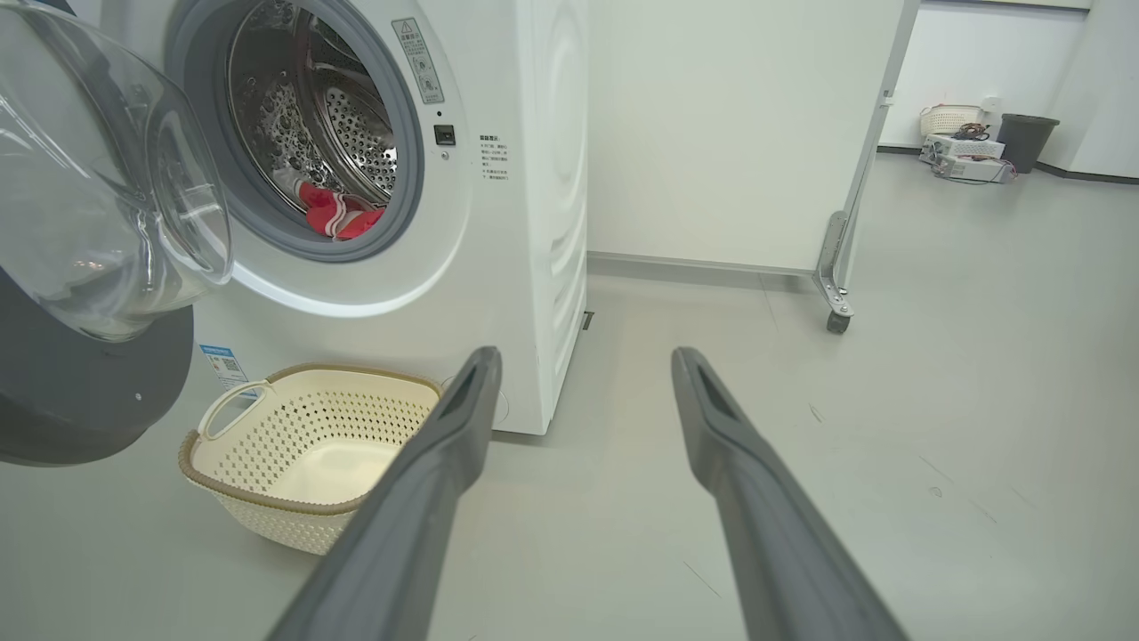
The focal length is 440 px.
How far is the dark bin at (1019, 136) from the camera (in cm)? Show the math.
Actual size ≈ 24.9 cm
Edges: (1000, 126), (1042, 149)
Apparent size = sqrt((1042 - 1000)^2 + (149 - 126)^2) = 48 px
Depth = focal length * actual size / apparent size = 440 * 24.9 / 48 = 228.2 cm
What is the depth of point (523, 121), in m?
0.445
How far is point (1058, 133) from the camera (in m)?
2.238
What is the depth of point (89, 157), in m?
0.311
